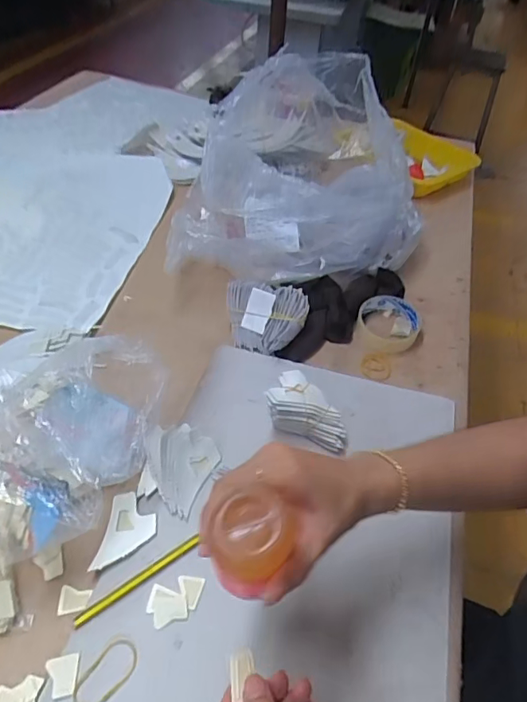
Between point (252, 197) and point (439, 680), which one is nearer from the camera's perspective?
point (439, 680)

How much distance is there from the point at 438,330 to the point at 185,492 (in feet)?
1.32

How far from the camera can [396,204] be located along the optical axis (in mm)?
704

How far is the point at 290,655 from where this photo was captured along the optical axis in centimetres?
41.6

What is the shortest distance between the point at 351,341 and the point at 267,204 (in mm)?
228

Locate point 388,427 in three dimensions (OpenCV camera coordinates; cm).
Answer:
(14.8, 9.1, 59.4)

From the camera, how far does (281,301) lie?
2.093 ft

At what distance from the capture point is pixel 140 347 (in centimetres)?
49.0

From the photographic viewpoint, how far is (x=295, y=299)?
0.64m

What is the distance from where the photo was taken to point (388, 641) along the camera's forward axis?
0.43 meters

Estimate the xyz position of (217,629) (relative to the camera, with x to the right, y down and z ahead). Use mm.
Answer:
(-39, 236, 426)

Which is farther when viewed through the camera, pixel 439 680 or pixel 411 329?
pixel 411 329

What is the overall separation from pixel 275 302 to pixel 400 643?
387 millimetres

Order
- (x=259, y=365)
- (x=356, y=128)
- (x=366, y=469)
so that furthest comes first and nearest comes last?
(x=356, y=128) → (x=259, y=365) → (x=366, y=469)

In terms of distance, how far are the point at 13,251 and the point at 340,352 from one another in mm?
515

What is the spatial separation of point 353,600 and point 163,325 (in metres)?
0.39

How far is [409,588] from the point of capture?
45.3 cm

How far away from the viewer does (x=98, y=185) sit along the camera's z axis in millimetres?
863

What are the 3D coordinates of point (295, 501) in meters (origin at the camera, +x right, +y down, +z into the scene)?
(0.021, 0.098, 0.328)

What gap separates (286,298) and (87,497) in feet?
1.15

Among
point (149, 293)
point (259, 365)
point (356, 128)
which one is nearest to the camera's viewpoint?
point (259, 365)

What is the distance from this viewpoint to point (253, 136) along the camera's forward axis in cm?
89.4
